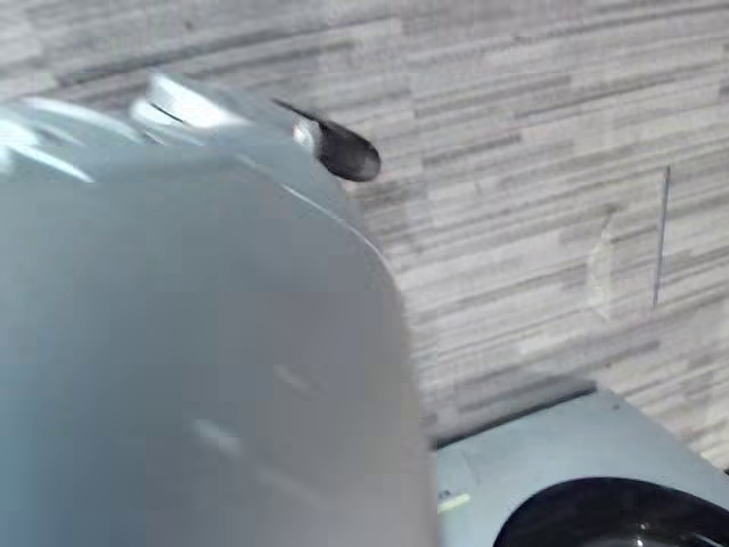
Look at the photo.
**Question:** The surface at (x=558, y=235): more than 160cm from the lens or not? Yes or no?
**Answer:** no

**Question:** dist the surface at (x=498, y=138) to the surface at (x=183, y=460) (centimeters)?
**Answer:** 65.1cm

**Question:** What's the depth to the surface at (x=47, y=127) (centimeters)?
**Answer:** 13.5cm

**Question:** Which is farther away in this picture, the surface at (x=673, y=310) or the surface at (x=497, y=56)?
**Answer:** the surface at (x=673, y=310)

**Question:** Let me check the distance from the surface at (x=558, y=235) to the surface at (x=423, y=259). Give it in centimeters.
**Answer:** 27.4cm

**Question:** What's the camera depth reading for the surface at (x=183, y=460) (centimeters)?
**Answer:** 10.1cm

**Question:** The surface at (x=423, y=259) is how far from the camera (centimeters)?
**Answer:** 60.2cm

